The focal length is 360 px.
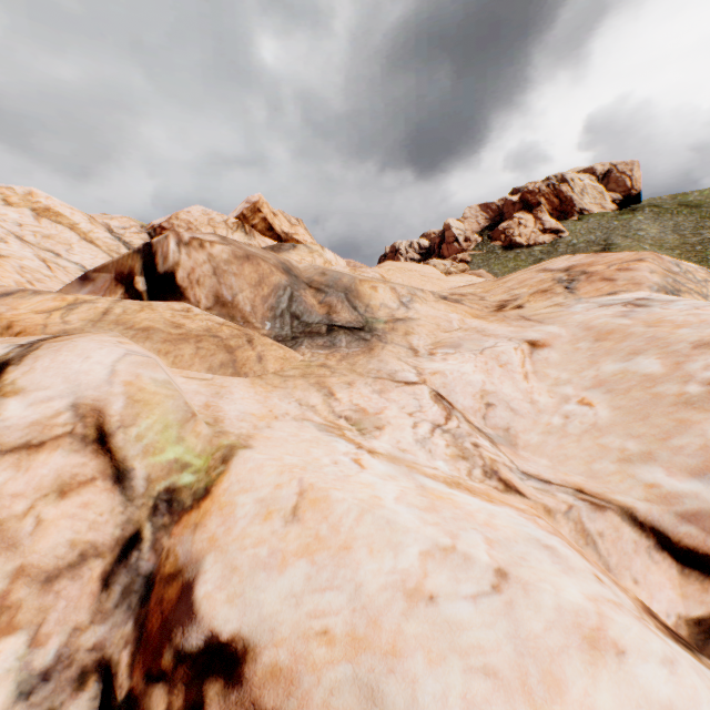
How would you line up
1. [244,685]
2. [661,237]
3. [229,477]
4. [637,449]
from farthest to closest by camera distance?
[661,237] > [637,449] > [229,477] > [244,685]

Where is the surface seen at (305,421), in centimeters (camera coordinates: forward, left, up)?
(671, 93, -125)

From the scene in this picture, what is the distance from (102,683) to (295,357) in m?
6.77

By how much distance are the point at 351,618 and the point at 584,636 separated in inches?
72.7

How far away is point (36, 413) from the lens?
178 inches

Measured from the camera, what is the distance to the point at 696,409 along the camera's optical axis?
616cm

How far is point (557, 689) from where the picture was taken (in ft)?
8.00

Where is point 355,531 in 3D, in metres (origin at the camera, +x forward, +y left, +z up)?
(3.76, -0.01, -1.87)

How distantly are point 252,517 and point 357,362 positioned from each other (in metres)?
5.46

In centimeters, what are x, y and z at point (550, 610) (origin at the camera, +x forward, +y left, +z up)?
(284, -157, -205)

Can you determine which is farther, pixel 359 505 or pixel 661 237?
pixel 661 237

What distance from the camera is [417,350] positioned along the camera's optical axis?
34.1 feet

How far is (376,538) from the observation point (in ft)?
12.0

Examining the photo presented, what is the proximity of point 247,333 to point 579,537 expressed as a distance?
832 centimetres

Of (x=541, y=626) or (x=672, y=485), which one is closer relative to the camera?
(x=541, y=626)

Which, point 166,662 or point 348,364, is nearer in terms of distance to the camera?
point 166,662

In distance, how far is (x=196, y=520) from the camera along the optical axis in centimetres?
443

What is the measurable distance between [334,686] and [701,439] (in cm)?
653

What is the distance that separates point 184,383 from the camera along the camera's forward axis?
24.6ft

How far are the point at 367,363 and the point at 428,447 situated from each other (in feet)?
11.2

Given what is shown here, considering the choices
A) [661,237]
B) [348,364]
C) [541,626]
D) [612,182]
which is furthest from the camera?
[612,182]

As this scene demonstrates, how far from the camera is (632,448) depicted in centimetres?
618

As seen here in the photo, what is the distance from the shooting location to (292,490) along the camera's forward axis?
14.3ft
